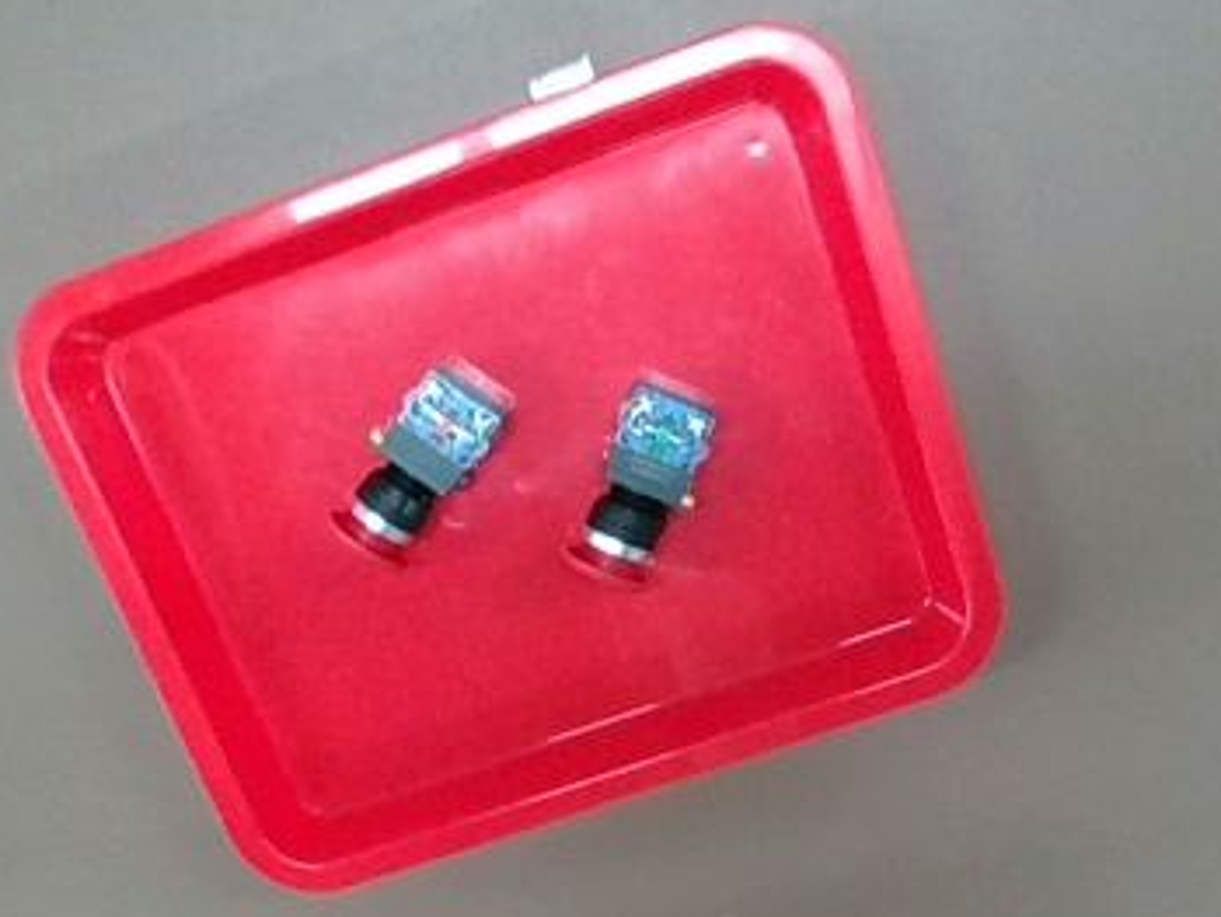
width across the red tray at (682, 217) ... 0.331 m
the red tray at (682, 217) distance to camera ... 0.520 m
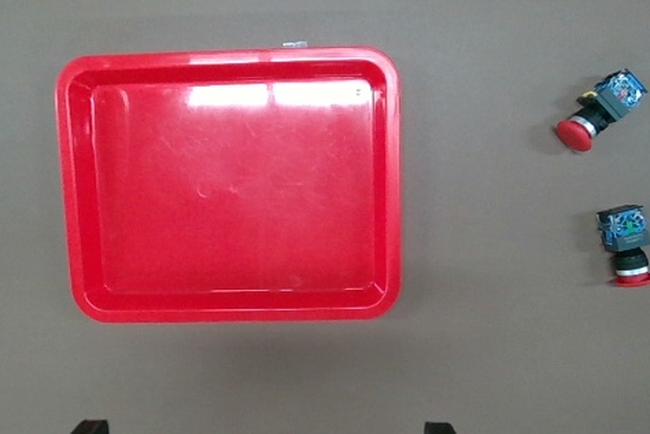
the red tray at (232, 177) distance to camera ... 0.549 m
